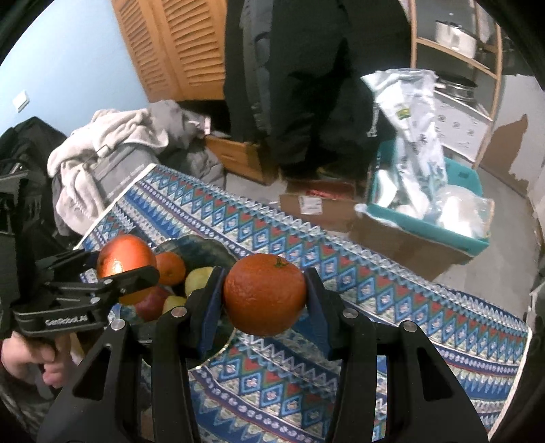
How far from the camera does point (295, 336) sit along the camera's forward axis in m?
0.26

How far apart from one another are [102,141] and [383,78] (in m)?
0.75

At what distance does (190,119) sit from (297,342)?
0.98 meters

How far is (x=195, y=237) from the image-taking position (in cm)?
38.9

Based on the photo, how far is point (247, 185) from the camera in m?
1.00

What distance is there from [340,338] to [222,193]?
0.42 metres

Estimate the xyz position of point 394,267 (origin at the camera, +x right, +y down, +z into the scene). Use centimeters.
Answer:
(20.7, 7.5, 28.0)

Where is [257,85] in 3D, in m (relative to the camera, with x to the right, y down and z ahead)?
(-0.017, -0.350, 0.467)

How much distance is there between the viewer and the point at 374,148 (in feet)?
1.58

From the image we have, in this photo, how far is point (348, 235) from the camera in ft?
2.38

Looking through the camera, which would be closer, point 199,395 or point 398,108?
point 199,395

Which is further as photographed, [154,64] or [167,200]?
[154,64]

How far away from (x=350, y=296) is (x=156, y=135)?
0.75 metres

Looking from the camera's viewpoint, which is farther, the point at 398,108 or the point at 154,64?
the point at 154,64

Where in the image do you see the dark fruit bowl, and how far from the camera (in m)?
(201,246), 0.403 m

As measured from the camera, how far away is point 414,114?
0.35m

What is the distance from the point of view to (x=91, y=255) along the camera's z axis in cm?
16.4

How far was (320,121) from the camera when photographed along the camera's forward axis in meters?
0.52
